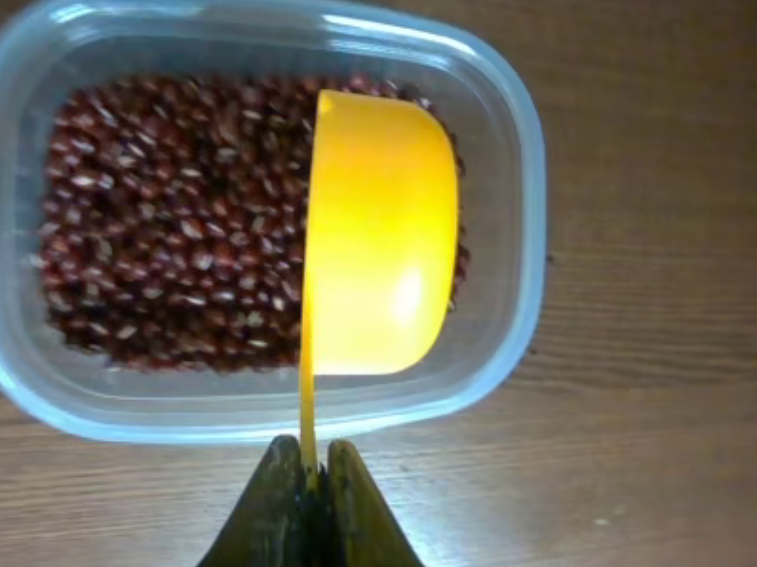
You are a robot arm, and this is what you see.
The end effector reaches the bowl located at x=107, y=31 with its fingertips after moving 5 cm left, 5 cm up and 9 cm forward.
